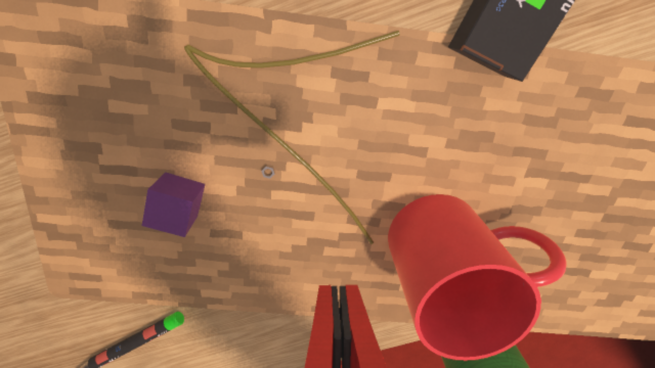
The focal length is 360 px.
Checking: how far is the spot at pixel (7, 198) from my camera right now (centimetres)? The camera is 30.0 cm from the spot at pixel (7, 198).
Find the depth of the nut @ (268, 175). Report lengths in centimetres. Close to 29.4 cm.
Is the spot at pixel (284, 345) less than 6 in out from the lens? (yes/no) no
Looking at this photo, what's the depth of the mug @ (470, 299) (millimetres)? The mug @ (470, 299) sits about 297 mm away.
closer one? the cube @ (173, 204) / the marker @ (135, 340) The cube is closest.
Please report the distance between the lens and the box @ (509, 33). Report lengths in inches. Looks like 9.1 in.
